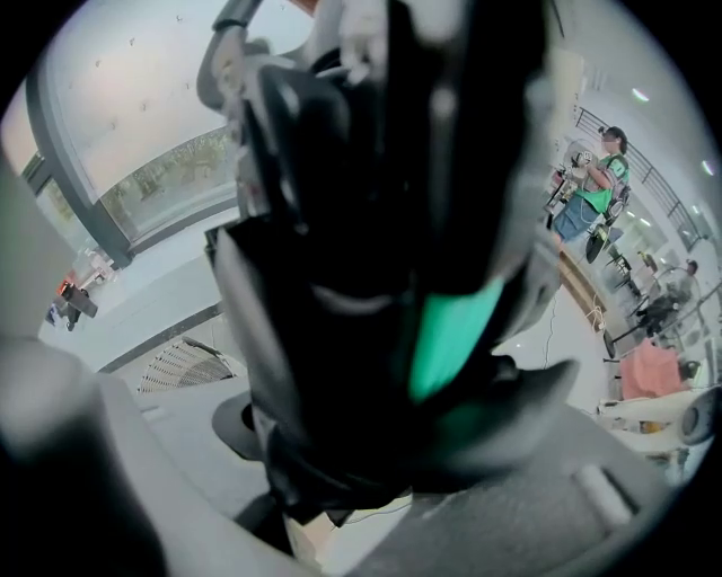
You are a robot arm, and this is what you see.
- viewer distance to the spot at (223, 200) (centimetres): 74.5
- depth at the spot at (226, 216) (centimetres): 71.7
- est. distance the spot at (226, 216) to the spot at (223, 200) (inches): 5.6
